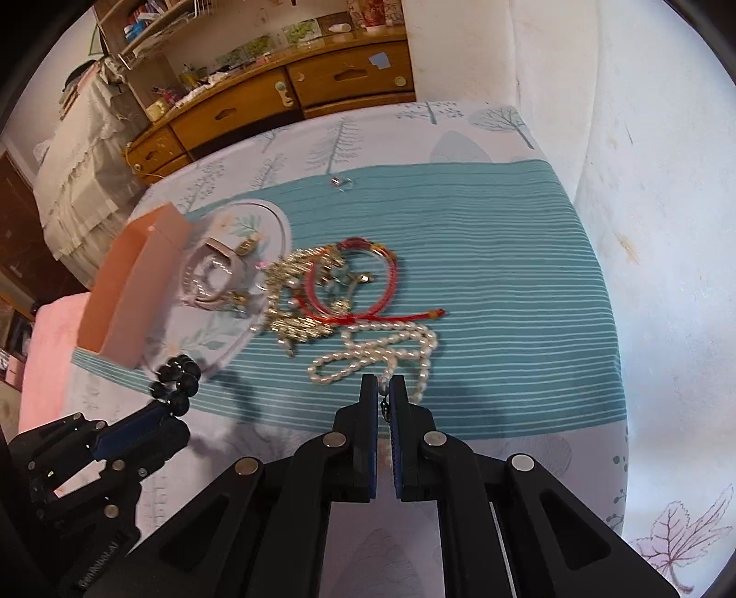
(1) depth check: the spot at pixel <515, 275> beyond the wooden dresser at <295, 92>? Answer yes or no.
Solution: no
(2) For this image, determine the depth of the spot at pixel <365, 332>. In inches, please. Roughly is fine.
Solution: ~7 in
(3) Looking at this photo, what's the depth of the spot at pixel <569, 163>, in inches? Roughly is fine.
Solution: ~6 in
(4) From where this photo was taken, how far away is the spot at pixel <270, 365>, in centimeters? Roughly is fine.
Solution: ~17 cm
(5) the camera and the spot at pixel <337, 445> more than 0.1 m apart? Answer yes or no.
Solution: no
